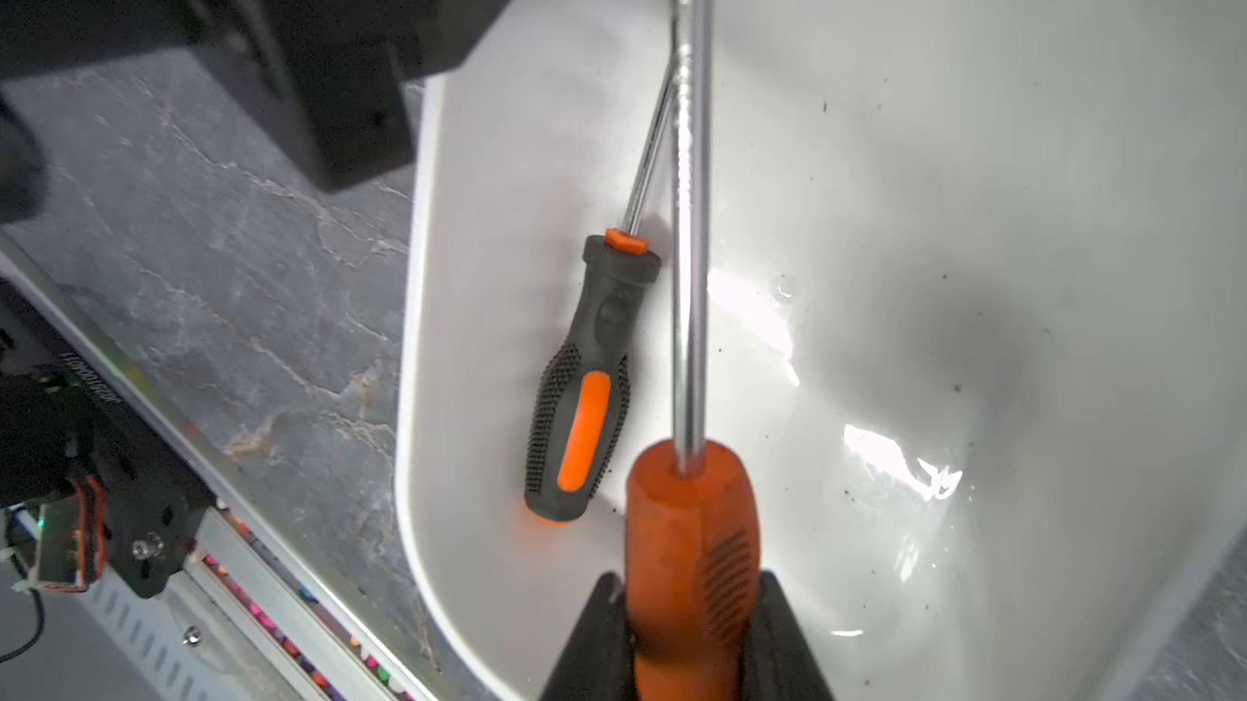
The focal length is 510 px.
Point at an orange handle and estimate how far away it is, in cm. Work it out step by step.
Location: (693, 545)
Edge pixels: (629, 611), (750, 611)
Size in pixels = 750 - 629 = 121 px
True size ≈ 1.8 cm
Distance from the camera = focal length × true size / size in pixels = 510 × 1.8 / 121 = 7.6 cm
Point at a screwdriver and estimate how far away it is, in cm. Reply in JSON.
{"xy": [581, 408], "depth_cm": 16.4}
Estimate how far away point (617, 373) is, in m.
0.166
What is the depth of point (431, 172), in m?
0.127
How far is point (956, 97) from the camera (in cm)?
15.3
